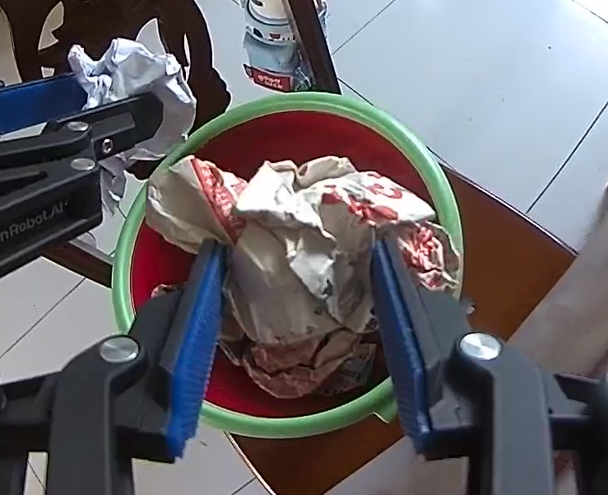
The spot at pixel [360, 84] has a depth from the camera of one thousand one hundred seventeen millimetres.
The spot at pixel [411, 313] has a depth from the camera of ninety-one millimetres.
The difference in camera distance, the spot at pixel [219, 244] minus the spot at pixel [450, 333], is thirty-one millimetres.
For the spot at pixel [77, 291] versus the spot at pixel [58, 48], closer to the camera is the spot at pixel [58, 48].
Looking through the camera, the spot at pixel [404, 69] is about one thousand one hundred four millimetres away.
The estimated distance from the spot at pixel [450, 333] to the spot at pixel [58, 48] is three hundred seventy-three millimetres.
